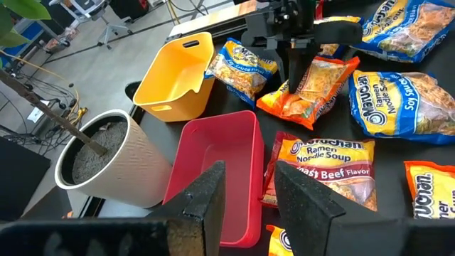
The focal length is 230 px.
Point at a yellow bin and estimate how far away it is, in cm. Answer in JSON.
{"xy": [187, 62], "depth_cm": 59.1}
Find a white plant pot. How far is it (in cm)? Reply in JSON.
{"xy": [130, 181], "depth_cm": 32.7}
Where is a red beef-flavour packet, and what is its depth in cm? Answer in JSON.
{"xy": [334, 160], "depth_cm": 27.8}
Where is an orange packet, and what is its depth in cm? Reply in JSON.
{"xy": [299, 107], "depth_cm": 36.0}
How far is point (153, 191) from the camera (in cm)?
37.7
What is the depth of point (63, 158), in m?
0.345
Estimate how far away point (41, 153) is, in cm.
248.4
